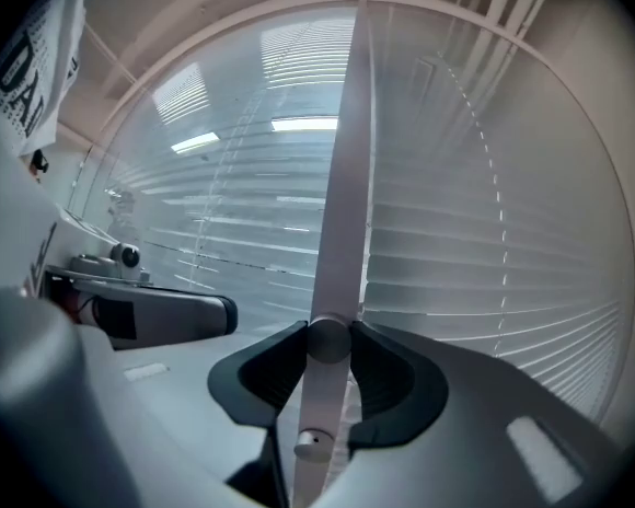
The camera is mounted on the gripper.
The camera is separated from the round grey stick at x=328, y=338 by 103 millimetres.
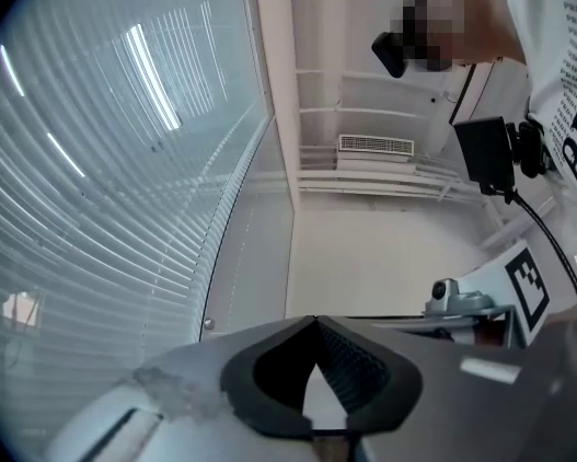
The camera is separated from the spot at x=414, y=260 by 1624 millimetres.
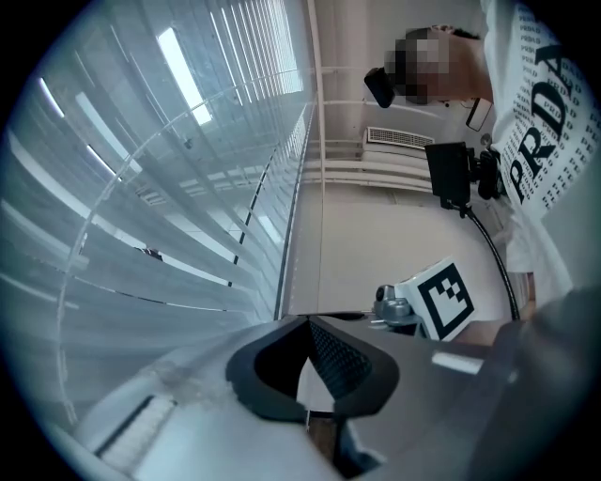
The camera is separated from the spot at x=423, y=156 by 1282 millimetres.
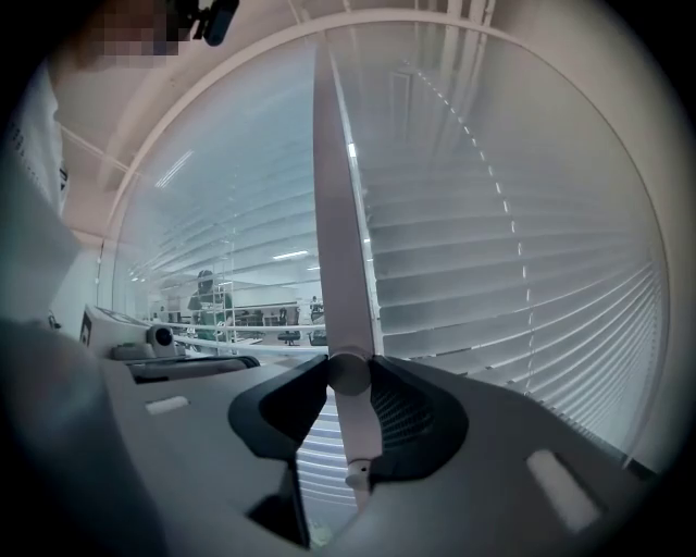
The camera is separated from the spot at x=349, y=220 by 120 millimetres.
